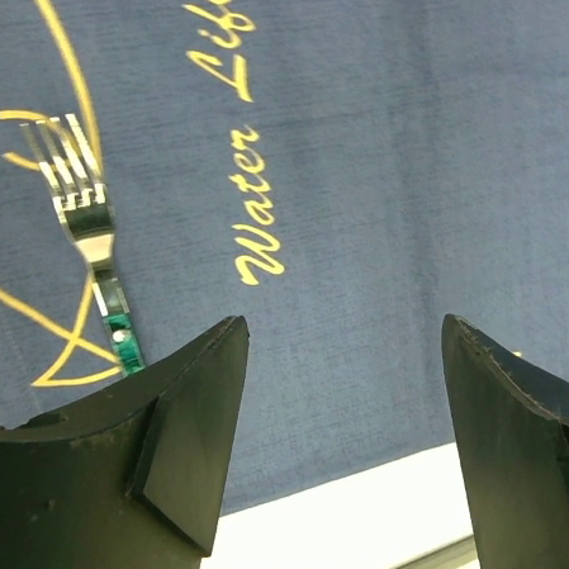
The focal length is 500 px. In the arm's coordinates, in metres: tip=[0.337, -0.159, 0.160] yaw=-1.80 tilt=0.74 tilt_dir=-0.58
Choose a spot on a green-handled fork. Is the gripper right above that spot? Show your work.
Green-handled fork: pixel (86, 214)
Where the gripper would land: (272, 258)
Offset right in the picture ≈ -0.092 m
Offset up in the picture ≈ 0.027 m
Picture right, in the arm's axes = (cos(yaw), sin(yaw)) = (cos(-1.80), sin(-1.80)) = (-0.227, -0.974)
Picture up, in the arm's axes = (-sin(yaw), cos(yaw)) = (0.974, -0.227)
Move = offset right · picture right + offset up · picture up = -0.092 · (-0.227, -0.974) + 0.027 · (0.974, -0.227) = (0.047, 0.083) m
Target = tip + move = (0.337, -0.159) + (0.047, 0.083) = (0.384, -0.076) m
Distance to move = √(0.047² + 0.083²) = 0.095 m
Lined up (within 0.02 m)? 0.095 ≥ 0.02, so no
